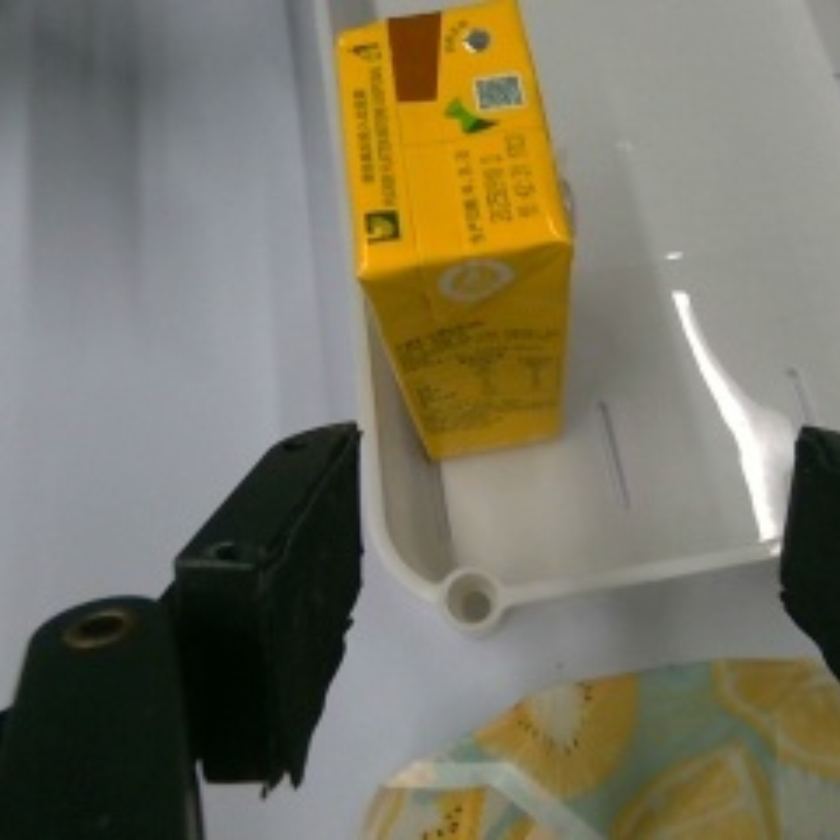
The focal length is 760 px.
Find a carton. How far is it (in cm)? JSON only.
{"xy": [460, 225], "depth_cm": 14.2}
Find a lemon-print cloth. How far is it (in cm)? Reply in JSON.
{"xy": [635, 764], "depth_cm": 16.3}
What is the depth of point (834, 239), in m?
0.270
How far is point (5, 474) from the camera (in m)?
0.244
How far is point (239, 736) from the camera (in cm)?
7.0
